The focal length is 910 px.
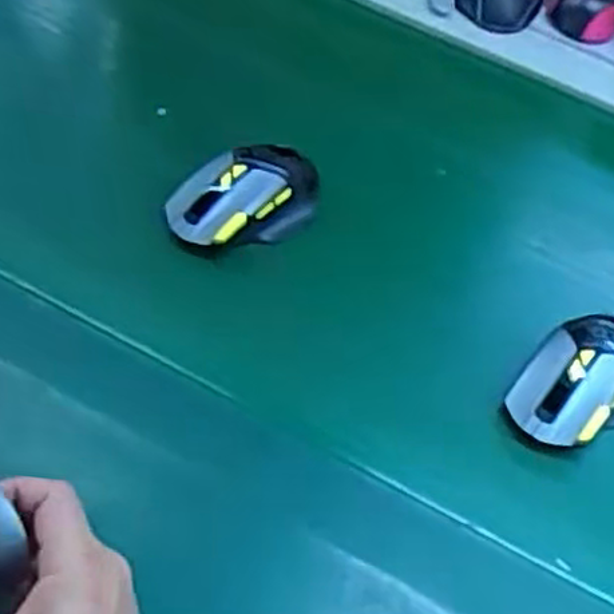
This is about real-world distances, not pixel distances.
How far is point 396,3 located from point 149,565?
1.736 ft

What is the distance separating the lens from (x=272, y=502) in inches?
21.26

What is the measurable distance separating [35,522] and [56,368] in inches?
6.98

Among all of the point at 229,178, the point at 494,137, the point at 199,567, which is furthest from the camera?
the point at 494,137

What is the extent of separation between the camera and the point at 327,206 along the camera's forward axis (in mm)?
680

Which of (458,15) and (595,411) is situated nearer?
(595,411)

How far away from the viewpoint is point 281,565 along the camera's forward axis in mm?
514

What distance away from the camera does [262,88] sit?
0.743 m

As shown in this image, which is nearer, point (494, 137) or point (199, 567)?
point (199, 567)

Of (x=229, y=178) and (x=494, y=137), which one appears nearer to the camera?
(x=229, y=178)

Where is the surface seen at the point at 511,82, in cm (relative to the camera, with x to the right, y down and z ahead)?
(17.3, -18.8, 76.7)

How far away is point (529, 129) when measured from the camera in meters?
0.732

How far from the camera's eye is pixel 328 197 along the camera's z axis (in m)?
0.682

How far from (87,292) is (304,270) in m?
0.149

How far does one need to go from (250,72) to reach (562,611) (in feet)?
1.594

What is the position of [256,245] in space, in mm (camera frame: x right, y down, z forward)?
(-35, -43, 656)

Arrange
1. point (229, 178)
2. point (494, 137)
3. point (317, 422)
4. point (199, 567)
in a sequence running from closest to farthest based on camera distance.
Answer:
1. point (199, 567)
2. point (317, 422)
3. point (229, 178)
4. point (494, 137)

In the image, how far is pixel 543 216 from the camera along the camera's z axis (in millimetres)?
670

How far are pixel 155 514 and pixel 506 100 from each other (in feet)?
1.444

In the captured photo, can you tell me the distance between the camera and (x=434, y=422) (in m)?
0.573

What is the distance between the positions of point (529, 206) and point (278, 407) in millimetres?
248

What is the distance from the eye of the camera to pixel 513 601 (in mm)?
493

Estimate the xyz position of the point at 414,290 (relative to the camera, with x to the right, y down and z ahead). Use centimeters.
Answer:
(7.6, -1.1, 63.5)
